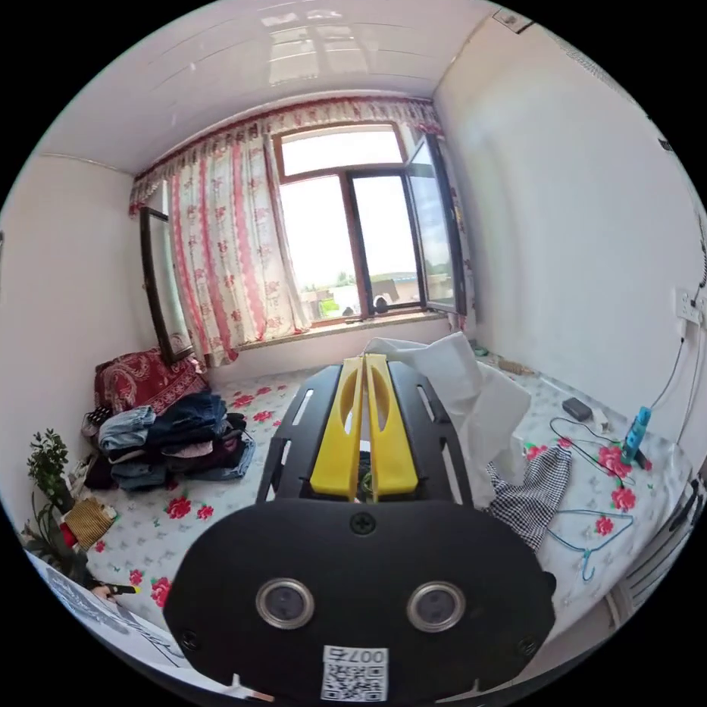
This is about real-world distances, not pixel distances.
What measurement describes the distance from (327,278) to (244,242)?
861 millimetres

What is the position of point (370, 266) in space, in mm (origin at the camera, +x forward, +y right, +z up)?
(1990, 162, 852)

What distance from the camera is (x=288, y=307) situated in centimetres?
189.6

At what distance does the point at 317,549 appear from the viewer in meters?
0.037

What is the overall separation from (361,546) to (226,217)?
2.332 metres

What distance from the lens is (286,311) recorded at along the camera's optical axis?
6.254ft

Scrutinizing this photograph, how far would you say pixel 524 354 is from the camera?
1.197 m

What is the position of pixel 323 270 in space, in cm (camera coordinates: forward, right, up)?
(194.6, -28.2, 78.9)

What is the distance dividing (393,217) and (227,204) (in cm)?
160.4

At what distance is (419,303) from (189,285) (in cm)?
231.7

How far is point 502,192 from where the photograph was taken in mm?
981

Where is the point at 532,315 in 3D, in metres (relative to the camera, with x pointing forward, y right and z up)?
(1.071, 1.142, 0.252)

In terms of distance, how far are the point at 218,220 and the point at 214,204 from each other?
7.98 inches

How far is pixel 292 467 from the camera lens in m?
0.062

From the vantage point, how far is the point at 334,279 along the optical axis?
1981 mm

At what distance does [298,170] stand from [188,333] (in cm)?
197.3

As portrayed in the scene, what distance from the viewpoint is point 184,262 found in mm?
1629

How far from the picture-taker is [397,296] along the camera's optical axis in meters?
2.076
